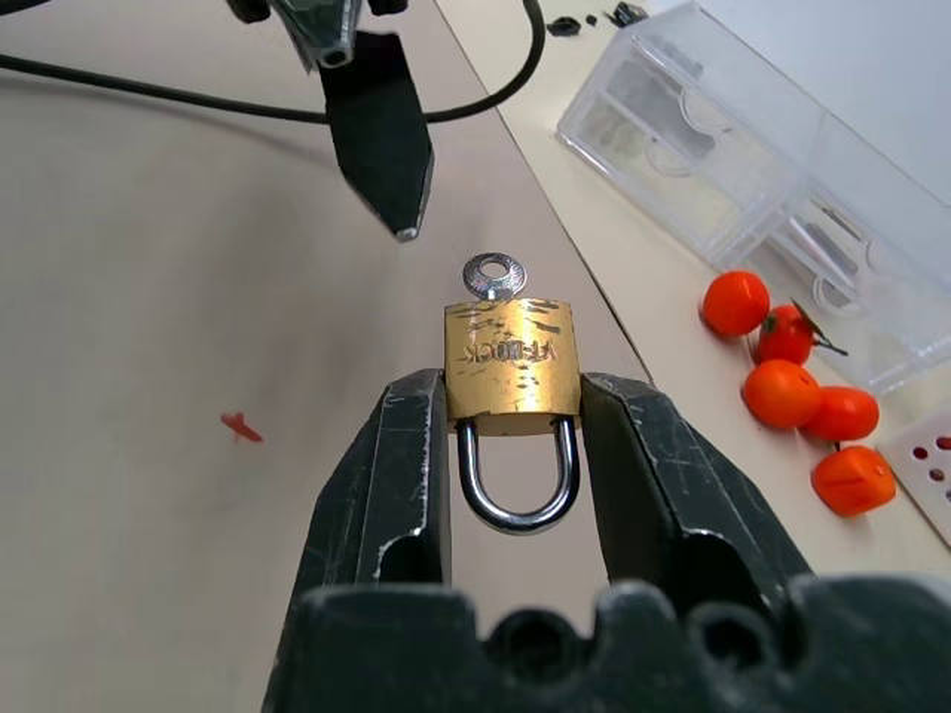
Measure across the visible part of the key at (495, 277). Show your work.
Real size ≈ 1.3 cm
Endpoints: (462, 277), (526, 277)
Size in pixels = 526 - 462 = 64 px
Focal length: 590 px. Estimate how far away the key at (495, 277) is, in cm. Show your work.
Depth = focal length × real size / size in pixels = 590 × 1.3 / 64 = 12.0 cm
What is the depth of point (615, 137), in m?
0.423
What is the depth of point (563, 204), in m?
0.409
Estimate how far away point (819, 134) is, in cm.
50.1
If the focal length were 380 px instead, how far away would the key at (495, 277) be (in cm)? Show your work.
Depth = focal length × real size / size in pixels = 380 × 1.3 / 64 = 7.7 cm
